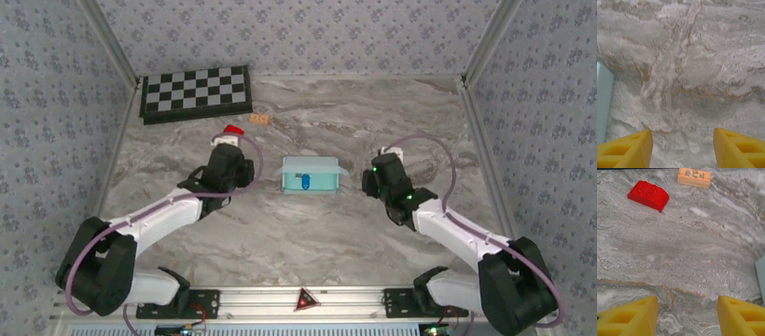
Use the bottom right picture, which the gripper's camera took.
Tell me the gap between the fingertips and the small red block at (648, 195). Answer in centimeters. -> 18.6 centimeters in a straight line.
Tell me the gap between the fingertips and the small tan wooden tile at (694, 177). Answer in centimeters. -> 23.3 centimeters in a straight line.
